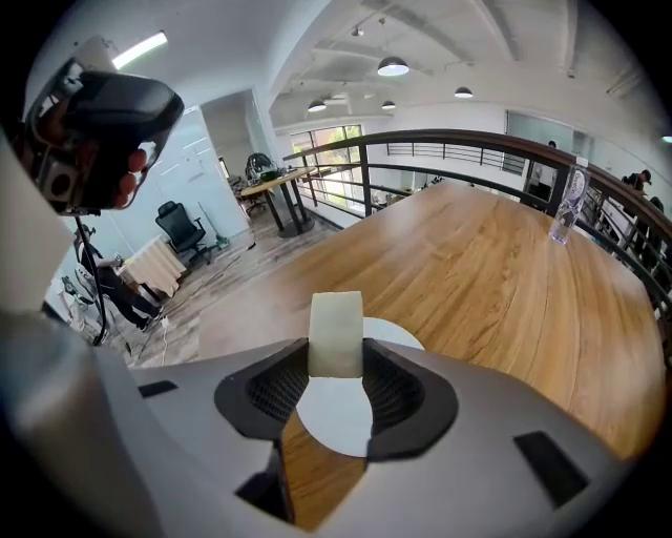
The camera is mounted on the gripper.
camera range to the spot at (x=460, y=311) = 18 cm
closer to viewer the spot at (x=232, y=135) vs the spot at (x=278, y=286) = the spot at (x=278, y=286)
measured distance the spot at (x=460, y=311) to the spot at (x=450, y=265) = 9 cm
